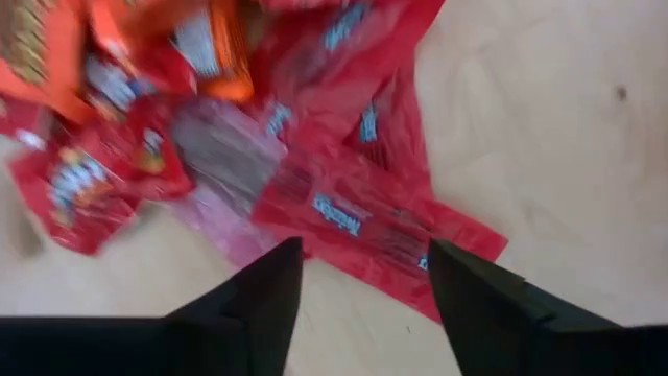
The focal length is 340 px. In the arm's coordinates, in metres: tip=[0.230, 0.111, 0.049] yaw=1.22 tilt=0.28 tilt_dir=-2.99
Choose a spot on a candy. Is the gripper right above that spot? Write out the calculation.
Candy: at (344, 213)
Spot straight below the gripper: (373, 218)
Error right in the image ≈ -0.014 m
Error up in the image ≈ 0.002 m
Image right, in the arm's axes = (cos(yaw), sin(yaw)) = (cos(1.22), sin(1.22)) = (0.344, 0.939)
Image up, in the arm's axes = (-sin(yaw), cos(yaw)) = (-0.939, 0.344)
Move = error right * image right + error up * image up = -0.014 * (0.344, 0.939) + 0.002 * (-0.939, 0.344) = (-0.007, -0.012) m
New position = tip + move = (0.230, 0.111) + (-0.007, -0.012) = (0.223, 0.099) m
Distance to move = sqrt((-0.007)^2 + (-0.012)^2) = 0.014 m
Lined up (within 0.02 m)? 0.014 < 0.02, so yes
